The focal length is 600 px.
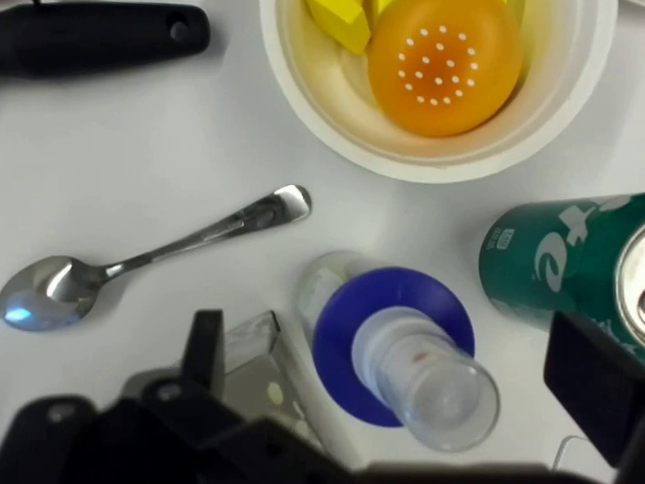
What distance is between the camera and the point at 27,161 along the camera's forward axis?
1.019 feet

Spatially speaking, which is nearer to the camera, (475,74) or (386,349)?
(386,349)

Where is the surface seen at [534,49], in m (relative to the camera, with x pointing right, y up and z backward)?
(0.103, 0.094, -0.308)

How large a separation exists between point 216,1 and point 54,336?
199 millimetres

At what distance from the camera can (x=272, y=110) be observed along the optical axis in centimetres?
32.3

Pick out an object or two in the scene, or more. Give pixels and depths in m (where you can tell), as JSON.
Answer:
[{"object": "green soda can", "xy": [550, 254], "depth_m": 0.252}, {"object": "white bowl", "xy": [350, 132], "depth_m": 0.294}, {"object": "clear cap", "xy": [438, 393]}, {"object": "spoon", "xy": [202, 242], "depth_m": 0.315}]

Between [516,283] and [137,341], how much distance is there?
195 millimetres

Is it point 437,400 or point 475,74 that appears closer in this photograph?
point 437,400

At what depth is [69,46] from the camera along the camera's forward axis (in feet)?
0.95

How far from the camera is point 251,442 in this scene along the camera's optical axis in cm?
9.1

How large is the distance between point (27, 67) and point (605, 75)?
0.30m

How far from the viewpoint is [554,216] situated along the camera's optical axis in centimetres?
26.8

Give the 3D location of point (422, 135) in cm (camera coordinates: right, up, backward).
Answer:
(5.0, 5.4, -31.3)

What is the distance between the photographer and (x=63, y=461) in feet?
0.29

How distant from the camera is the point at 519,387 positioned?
34.2cm

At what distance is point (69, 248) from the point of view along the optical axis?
314mm

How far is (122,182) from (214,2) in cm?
10.7

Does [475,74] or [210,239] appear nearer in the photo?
[475,74]
